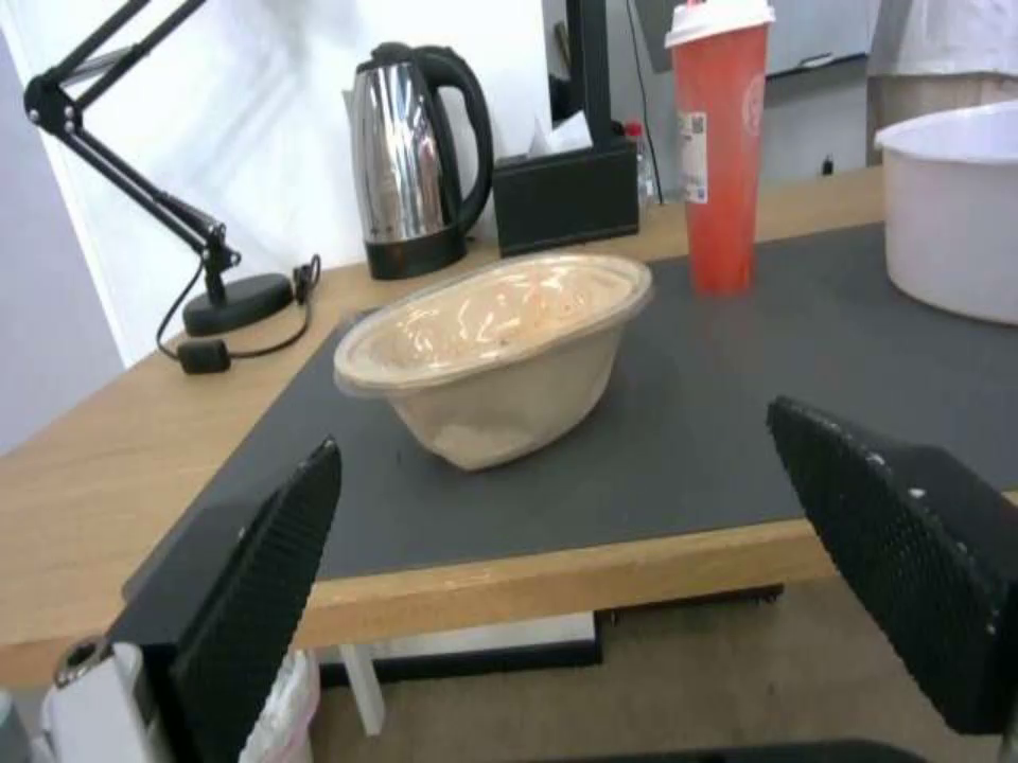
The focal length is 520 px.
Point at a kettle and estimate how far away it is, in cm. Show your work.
Position in the image: (419, 215)
Endpoints: (353, 163), (492, 153)
Size in the image = √((492 − 353)² + (163 − 153)²) = 139 px
Physical size ≈ 19.6 cm
Depth = focal length × physical size / size in the image = 520 × 19.6 / 139 = 73.3 cm
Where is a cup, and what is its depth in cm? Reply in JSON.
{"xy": [716, 38], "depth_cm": 40.6}
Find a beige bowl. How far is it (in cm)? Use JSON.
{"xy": [493, 385], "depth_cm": 25.2}
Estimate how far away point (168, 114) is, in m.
0.832
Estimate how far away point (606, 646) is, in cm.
119.7
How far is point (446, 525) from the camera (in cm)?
25.7
